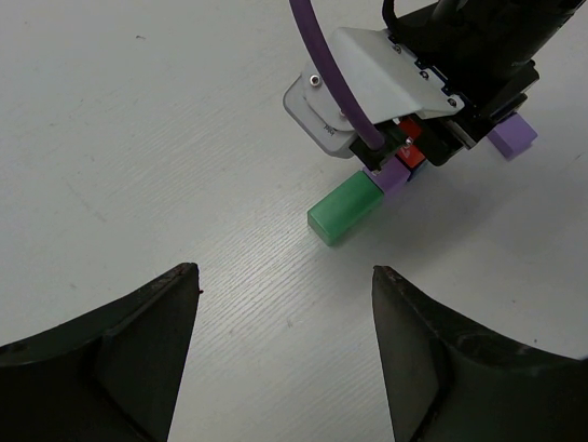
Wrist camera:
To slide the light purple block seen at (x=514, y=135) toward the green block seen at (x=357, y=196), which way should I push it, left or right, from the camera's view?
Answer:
left
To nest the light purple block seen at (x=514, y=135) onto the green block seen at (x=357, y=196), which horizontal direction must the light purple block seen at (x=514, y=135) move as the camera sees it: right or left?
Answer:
left
